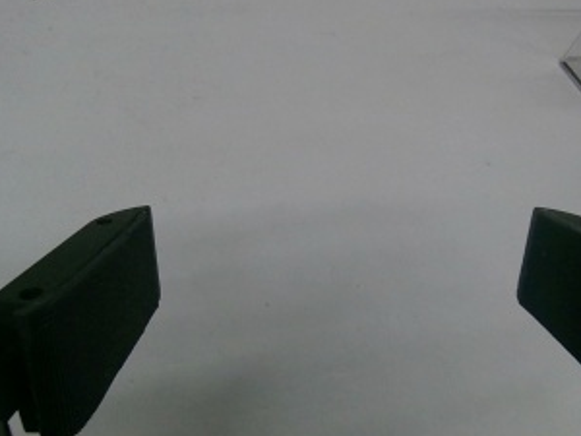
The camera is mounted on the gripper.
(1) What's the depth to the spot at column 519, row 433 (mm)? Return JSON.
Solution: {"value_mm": 128}
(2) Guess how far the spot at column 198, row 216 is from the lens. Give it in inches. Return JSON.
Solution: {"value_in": 6.2}
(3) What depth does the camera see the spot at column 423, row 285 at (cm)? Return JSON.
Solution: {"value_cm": 15.2}
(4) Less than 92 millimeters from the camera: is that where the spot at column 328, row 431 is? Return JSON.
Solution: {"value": false}
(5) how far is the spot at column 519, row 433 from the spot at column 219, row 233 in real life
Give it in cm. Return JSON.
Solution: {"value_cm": 11.9}
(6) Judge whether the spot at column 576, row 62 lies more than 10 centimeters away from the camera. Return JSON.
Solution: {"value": true}
